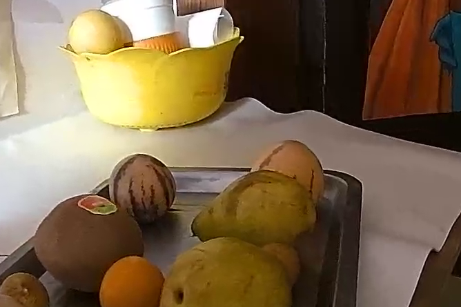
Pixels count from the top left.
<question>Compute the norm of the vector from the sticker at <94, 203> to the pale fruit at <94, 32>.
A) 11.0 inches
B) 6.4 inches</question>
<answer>A)</answer>
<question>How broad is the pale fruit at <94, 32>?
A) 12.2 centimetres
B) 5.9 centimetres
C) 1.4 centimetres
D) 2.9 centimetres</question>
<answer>B)</answer>
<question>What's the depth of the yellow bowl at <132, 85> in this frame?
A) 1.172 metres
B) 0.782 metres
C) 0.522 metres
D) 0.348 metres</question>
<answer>C)</answer>
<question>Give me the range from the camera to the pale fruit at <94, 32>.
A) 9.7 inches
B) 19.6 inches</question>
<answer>B)</answer>
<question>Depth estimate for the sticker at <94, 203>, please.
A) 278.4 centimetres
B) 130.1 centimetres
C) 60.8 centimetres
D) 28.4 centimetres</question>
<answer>D)</answer>
